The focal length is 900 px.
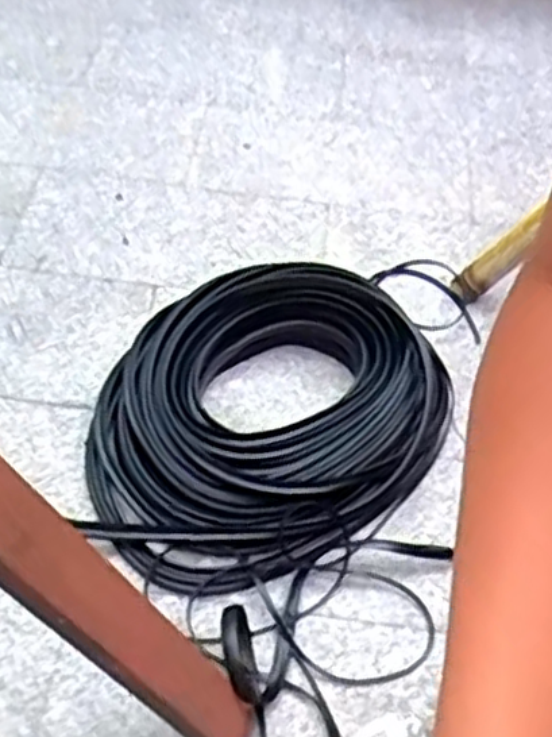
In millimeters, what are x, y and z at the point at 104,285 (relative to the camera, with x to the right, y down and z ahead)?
(-338, -164, 1763)

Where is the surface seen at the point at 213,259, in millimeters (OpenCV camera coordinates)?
(-126, -221, 1819)

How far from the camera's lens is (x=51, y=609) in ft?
2.875

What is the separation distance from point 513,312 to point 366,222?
5.072 ft

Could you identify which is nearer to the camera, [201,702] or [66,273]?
[201,702]

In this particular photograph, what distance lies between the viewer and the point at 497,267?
1680 mm

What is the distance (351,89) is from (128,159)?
628mm

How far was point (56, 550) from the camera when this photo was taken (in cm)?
86.6

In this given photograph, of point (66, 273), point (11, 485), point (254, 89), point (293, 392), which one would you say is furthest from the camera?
point (254, 89)

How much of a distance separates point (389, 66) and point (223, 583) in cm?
162.8

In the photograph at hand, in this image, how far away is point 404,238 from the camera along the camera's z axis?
188.7 centimetres

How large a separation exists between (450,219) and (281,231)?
1.214 feet

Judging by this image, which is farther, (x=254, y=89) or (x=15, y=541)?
(x=254, y=89)

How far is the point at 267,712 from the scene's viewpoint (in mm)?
1183

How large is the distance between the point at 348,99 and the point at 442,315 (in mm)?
832

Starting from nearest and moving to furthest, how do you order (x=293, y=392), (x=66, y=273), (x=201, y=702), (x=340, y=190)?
(x=201, y=702) → (x=293, y=392) → (x=66, y=273) → (x=340, y=190)

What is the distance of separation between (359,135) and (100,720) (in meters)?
1.484

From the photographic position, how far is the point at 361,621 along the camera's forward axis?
1288 millimetres

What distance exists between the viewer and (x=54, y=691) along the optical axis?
47.29 inches

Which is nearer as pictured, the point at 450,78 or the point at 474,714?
the point at 474,714

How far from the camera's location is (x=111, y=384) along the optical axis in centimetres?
151.4

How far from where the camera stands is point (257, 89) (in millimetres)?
2315

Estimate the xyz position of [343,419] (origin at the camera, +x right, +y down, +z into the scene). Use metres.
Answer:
(0.105, 0.079, 1.406)
